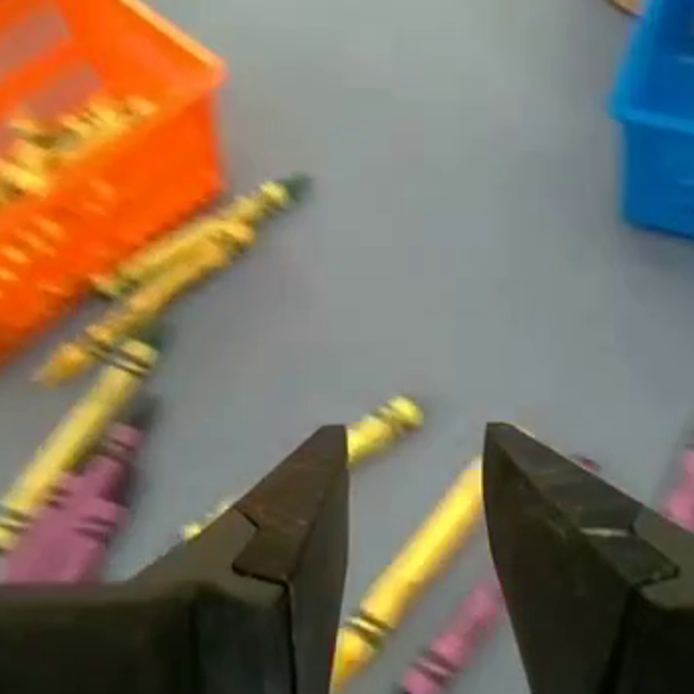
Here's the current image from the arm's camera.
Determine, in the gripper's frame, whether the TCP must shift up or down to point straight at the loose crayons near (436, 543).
down
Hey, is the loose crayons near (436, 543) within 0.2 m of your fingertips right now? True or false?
true
